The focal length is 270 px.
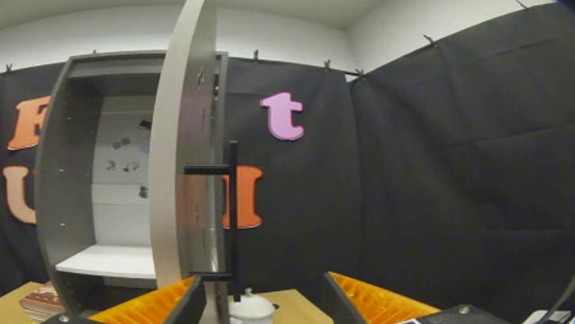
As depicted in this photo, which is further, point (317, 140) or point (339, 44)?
point (339, 44)

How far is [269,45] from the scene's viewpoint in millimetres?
1746

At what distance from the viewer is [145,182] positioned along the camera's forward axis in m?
0.644

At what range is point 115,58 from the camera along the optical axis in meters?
0.500

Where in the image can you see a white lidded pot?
(253, 316)

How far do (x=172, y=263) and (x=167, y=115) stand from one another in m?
0.089

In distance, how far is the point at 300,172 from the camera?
1125 millimetres

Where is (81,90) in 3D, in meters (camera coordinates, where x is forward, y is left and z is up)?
(0.488, 0.508, 0.220)

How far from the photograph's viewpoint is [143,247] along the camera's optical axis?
24.23 inches

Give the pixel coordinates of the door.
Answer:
(181, 187)

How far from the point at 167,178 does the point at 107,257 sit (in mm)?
588

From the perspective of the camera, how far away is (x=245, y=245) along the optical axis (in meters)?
0.987

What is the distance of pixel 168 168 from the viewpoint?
0.400 ft

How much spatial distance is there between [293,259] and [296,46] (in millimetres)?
1659

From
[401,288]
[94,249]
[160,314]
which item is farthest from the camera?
[401,288]

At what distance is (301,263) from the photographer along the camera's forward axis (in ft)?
3.471

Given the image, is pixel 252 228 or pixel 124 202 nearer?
pixel 124 202

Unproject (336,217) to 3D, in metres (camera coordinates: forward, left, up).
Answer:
(1.155, -0.226, -0.282)

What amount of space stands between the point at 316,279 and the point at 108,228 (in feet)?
2.924
